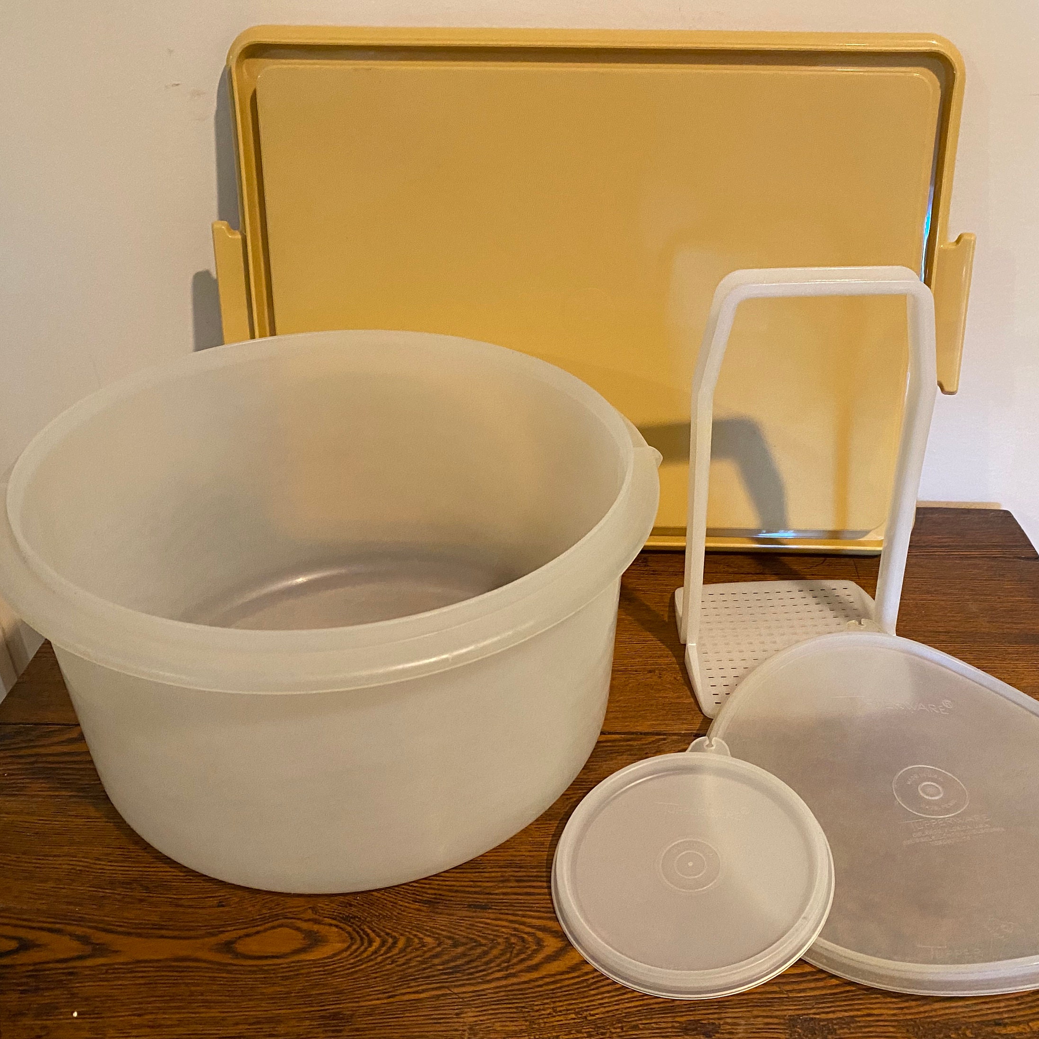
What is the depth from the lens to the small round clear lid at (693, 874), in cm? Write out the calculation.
Edges: (552, 877), (835, 877)
Actual span across the view ~ 13.0 cm
Span in pixels = 835 - 552 = 283 px
Focal length ~ 1010 px
Distance = focal length * actual span / span in pixels = 1010 * 13.0 / 283 = 46.4 cm
